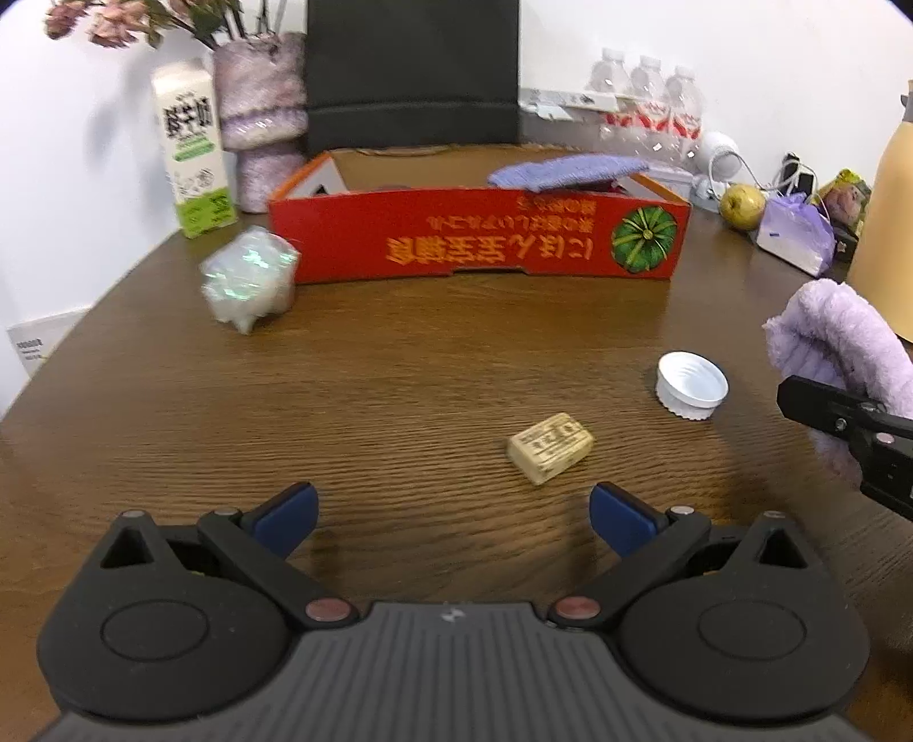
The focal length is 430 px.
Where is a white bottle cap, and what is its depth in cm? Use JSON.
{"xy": [691, 384], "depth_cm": 19.6}
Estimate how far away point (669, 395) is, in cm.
19.9
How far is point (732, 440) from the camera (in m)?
0.185
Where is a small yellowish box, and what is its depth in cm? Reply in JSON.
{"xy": [551, 448], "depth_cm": 17.0}
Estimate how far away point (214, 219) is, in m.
0.447
